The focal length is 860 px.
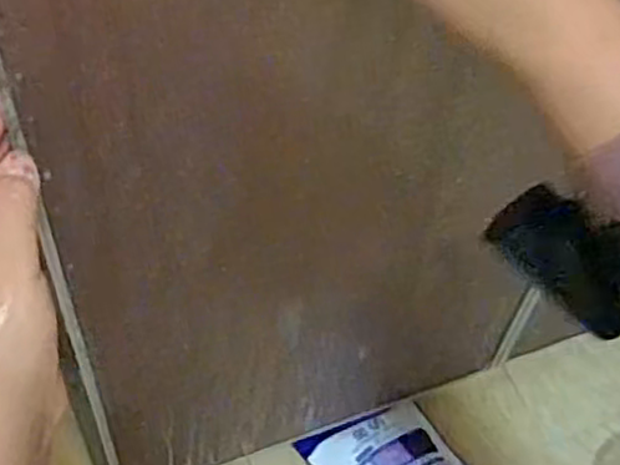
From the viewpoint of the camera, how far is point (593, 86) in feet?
1.028

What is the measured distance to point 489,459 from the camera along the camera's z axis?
2.820 ft

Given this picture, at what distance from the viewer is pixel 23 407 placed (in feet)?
1.042

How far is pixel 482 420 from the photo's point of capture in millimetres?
884
